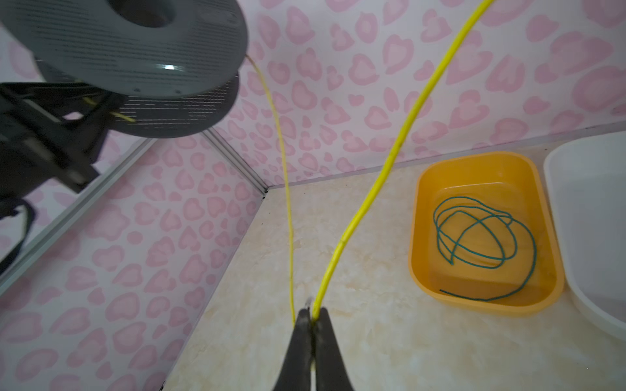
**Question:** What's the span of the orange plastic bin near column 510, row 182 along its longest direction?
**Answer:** 24.7cm

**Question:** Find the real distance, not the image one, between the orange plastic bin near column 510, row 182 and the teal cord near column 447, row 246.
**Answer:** 14.8cm

